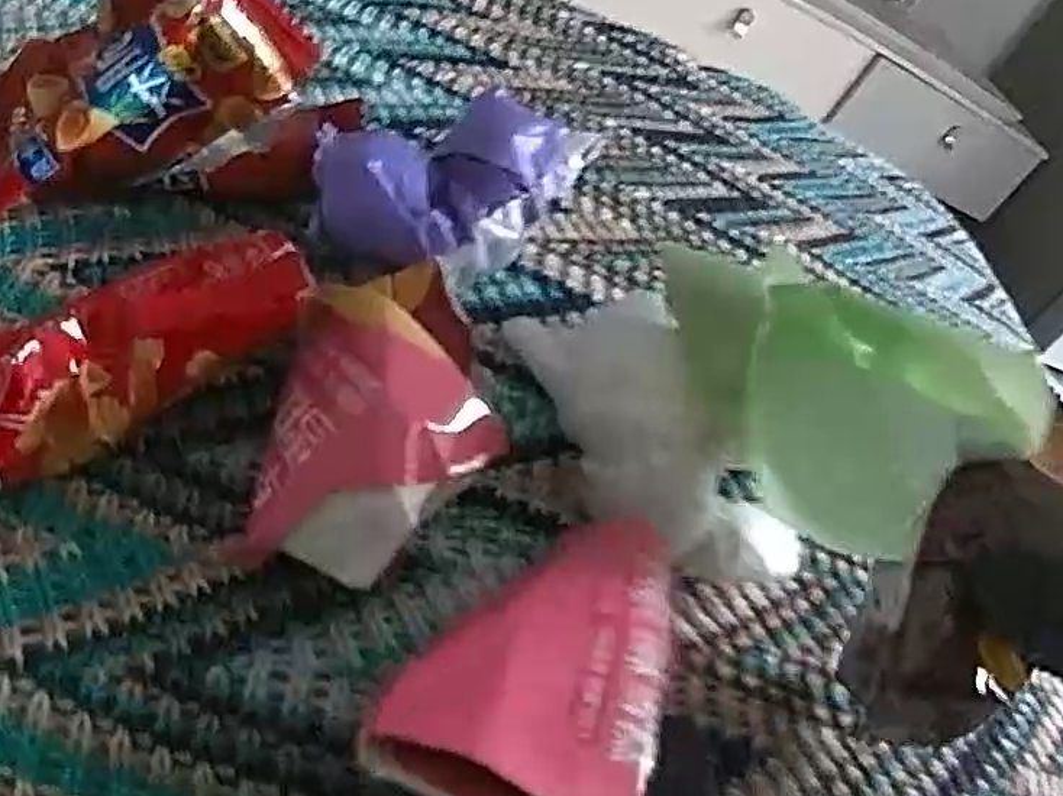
[request] Is a finger opening of 7 cm wide enough for the pink paper packet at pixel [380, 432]? Reply YES or NO.
[reply] YES
[request] In the displayed image, does the red snack wrapper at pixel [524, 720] lie down or up relative to the pink paper packet?
[reply] down
